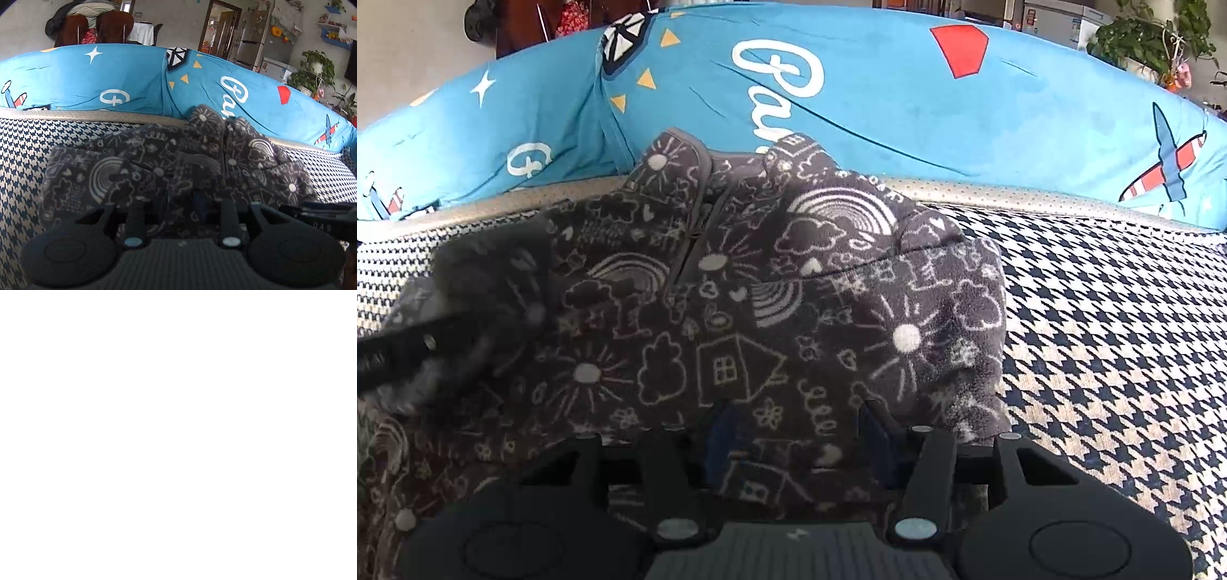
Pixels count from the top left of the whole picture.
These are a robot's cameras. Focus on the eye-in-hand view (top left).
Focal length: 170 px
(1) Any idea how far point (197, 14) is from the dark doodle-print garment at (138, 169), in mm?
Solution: Straight-line distance, point (197, 14) to the dark doodle-print garment at (138, 169): 4306 millimeters.
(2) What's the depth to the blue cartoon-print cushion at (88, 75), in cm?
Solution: Measured from the camera, the blue cartoon-print cushion at (88, 75) is 32.3 centimeters away.
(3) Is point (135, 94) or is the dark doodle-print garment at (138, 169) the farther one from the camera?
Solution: Between point (135, 94) and the dark doodle-print garment at (138, 169), the greater distance from the camera belongs to point (135, 94).
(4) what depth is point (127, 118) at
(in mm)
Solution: Measured from the camera, point (127, 118) is 353 millimeters away.
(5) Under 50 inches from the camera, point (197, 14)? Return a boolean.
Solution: false
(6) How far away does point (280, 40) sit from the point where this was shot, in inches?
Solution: The range from the camera to point (280, 40) is 63.6 inches.
